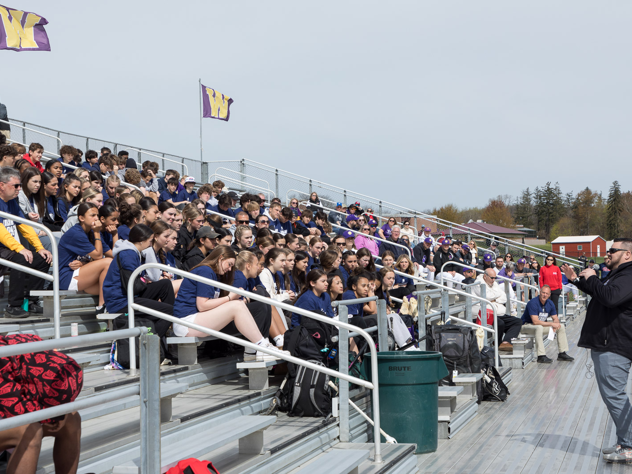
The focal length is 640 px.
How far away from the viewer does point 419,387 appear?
6.17 m

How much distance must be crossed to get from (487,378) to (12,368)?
699 centimetres

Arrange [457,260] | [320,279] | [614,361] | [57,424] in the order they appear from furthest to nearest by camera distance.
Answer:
1. [457,260]
2. [320,279]
3. [614,361]
4. [57,424]

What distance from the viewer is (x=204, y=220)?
10.8 m

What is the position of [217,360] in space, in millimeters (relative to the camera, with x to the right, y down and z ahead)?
(-1016, 1278, 6642)

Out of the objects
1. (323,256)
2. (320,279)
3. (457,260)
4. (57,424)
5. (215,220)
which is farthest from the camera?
(457,260)

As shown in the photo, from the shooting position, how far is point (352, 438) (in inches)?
226

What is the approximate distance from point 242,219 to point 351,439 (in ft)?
20.6

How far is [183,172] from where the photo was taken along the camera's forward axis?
24024 mm

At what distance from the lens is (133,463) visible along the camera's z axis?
3449mm

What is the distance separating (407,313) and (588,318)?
334 cm

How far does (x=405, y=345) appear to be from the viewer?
6.72 metres

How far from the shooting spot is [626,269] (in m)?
6.05

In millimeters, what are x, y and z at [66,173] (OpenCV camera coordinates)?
(-4932, -1266, 12712)

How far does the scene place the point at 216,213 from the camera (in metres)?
10.7

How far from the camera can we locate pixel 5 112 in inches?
652

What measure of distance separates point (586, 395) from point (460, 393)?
6.47 ft

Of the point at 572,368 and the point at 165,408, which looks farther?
the point at 572,368

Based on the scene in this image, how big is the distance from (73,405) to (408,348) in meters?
5.71

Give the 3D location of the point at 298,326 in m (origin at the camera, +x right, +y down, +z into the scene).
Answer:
(-0.17, 0.86, 6.15)

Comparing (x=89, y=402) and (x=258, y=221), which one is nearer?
(x=89, y=402)

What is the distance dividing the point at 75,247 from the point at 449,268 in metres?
12.3

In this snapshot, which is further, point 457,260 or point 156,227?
point 457,260
